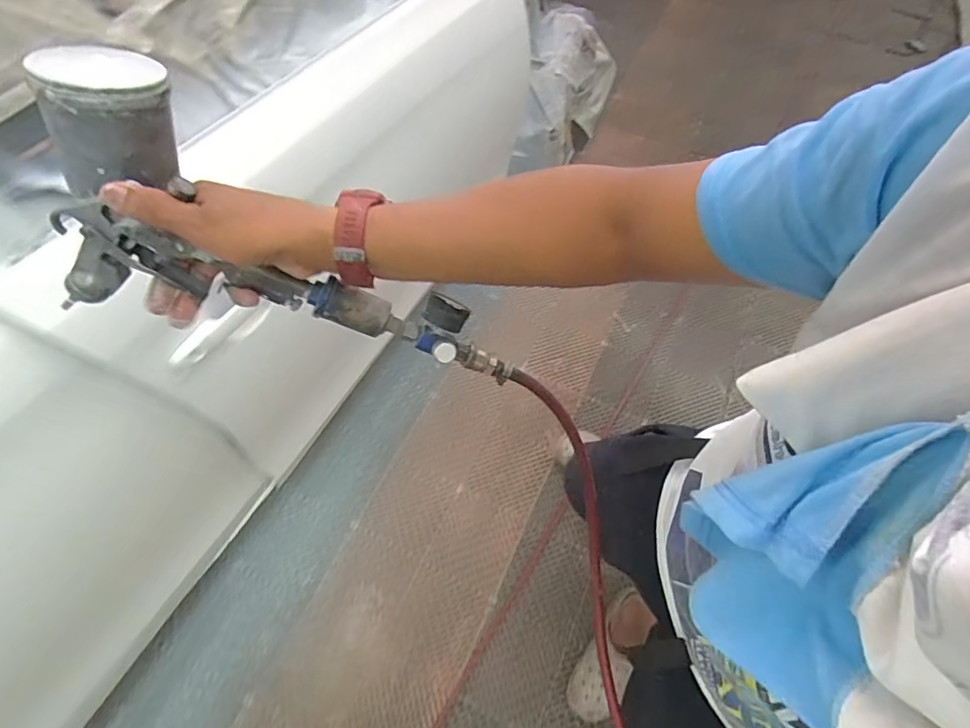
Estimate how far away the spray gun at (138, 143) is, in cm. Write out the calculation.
Edge pixels: (25, 60), (509, 370)
Actual size ≈ 47.1 cm
Apparent size = √((509 - 25)² + (370 - 60)²) = 575 px
Focal length ≈ 520 px
Depth = focal length · actual size / apparent size = 520 · 47.1 / 575 = 42.6 cm
